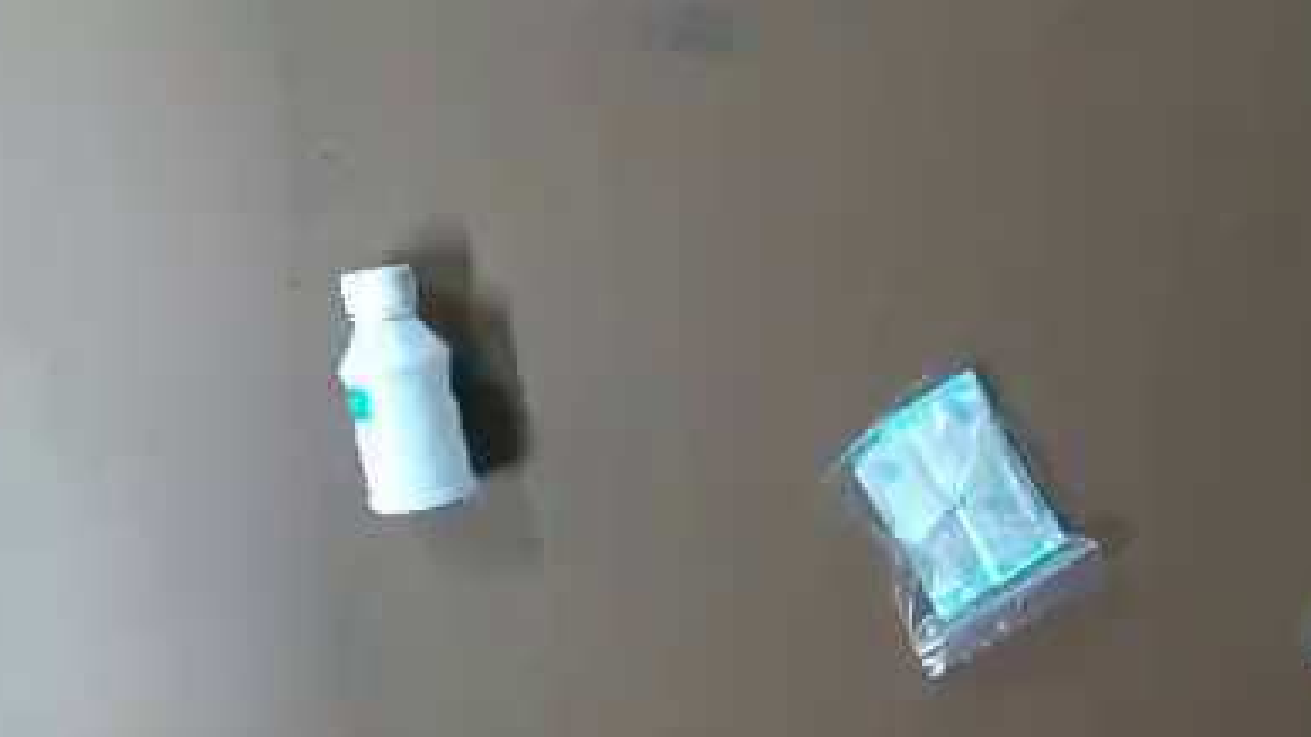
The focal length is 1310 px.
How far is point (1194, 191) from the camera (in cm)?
54.6
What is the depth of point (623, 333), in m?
0.56
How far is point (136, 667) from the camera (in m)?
0.60
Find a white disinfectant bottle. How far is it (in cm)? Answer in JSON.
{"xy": [393, 366], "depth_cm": 52.8}
